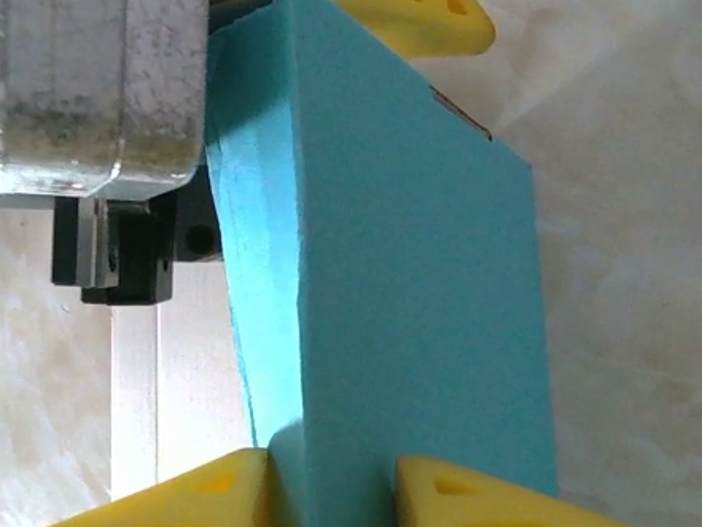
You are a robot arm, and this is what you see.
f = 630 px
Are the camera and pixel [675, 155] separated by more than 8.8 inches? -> No.
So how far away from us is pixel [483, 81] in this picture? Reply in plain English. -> About 8.0 inches.
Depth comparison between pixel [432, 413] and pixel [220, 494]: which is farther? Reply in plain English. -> Pixel [432, 413] is farther.
